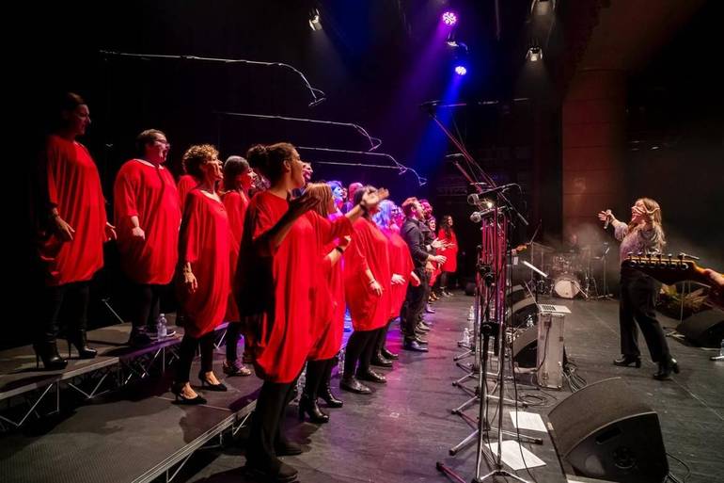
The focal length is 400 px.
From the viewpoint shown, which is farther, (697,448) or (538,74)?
(538,74)

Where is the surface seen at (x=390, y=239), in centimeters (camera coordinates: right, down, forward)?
(36, -2, 492)

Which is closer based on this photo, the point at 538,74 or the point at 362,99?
the point at 362,99

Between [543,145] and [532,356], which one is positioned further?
[543,145]

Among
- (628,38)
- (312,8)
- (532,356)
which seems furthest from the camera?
(628,38)

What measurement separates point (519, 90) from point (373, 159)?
619 cm

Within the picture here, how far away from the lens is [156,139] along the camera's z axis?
347cm

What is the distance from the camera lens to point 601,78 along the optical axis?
12.1 metres

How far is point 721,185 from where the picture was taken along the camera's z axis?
10633 mm

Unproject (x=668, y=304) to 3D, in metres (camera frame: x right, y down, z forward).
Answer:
(6.83, 1.40, 8.80)

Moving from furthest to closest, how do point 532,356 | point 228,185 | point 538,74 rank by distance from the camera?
point 538,74
point 532,356
point 228,185

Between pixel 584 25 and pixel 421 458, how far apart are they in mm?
9733

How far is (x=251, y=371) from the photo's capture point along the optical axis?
3.82 metres

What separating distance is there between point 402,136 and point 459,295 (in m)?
5.92

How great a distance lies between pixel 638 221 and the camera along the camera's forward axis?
16.8ft

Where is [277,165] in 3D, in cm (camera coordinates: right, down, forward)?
(-51, -46, 239)

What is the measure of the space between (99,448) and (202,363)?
1.07 meters

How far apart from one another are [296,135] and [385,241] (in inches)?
166

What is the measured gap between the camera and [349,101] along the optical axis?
1048cm

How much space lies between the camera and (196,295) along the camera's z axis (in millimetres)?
2918

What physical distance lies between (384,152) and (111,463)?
38.0ft

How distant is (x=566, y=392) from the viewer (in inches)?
173

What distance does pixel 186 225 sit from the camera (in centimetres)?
287
